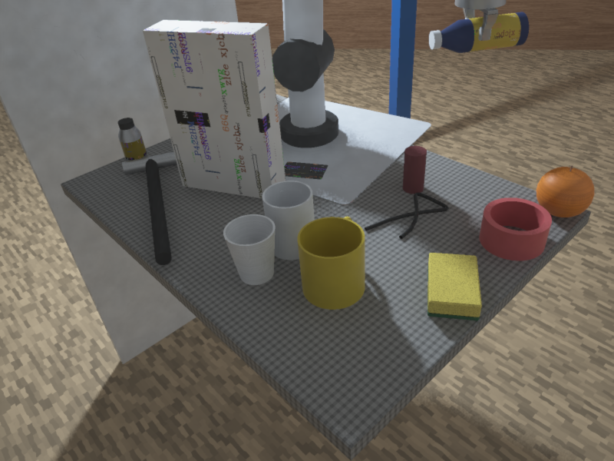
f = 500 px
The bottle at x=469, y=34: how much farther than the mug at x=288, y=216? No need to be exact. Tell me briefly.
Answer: Just about 127 mm.
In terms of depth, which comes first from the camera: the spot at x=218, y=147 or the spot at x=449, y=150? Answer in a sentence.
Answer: The closer one is the spot at x=218, y=147.
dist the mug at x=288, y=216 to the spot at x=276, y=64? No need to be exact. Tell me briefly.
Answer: Best guess: 390 mm.
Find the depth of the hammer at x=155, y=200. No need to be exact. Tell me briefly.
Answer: 900 mm or so.
